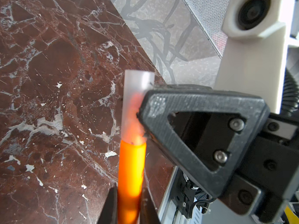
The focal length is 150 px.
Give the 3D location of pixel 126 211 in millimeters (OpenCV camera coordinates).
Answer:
(-12, 48, 75)

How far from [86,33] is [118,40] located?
0.403 feet

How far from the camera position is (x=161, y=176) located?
36.0cm

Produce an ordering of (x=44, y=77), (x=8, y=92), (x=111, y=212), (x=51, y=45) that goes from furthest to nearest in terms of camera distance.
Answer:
(x=51, y=45), (x=44, y=77), (x=8, y=92), (x=111, y=212)

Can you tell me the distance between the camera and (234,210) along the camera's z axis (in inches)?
3.86

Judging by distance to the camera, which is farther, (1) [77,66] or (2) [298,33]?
(1) [77,66]

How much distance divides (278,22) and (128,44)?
47.5cm

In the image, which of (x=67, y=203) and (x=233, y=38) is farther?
(x=67, y=203)

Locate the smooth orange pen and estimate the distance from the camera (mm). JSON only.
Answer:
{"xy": [130, 182], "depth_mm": 76}

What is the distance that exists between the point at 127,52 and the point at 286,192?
48.0cm

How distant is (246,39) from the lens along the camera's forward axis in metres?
0.121

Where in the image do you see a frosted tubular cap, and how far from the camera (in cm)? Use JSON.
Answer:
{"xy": [136, 110], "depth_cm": 7.3}

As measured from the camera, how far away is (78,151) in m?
0.234

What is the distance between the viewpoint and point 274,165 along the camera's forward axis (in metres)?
0.101

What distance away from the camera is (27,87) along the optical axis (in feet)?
0.692

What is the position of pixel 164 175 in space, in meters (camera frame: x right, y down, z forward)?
(0.035, 0.147, 0.371)

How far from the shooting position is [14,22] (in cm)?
23.6

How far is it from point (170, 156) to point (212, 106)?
1.40 inches

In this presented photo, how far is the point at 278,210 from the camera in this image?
0.097 m
